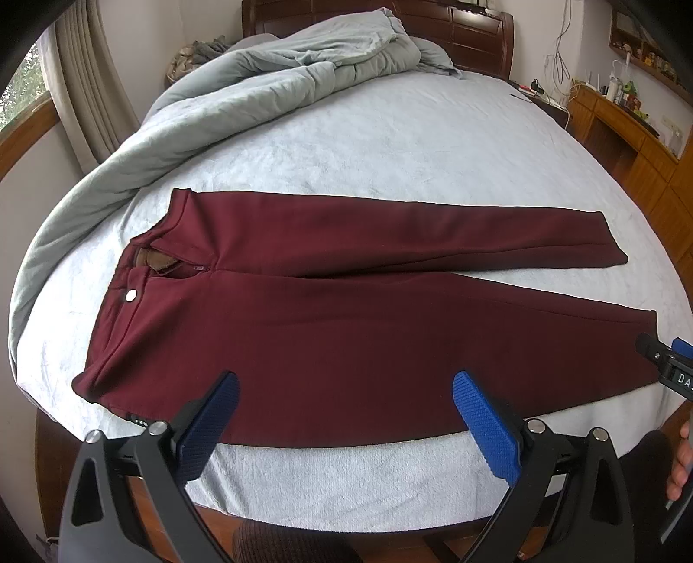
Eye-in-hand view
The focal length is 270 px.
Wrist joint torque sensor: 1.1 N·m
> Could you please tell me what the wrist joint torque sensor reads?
The wrist joint torque sensor reads 1.1 N·m.
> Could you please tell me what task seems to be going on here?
Folding a garment
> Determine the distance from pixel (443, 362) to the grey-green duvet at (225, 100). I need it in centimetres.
Approximately 76.8 cm.
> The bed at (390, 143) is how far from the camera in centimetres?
Looks like 55.3 cm.
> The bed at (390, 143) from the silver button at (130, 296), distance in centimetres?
The distance is about 60.3 cm.
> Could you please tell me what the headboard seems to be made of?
The headboard seems to be made of dark, polished wood.
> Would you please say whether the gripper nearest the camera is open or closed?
The gripper is open.
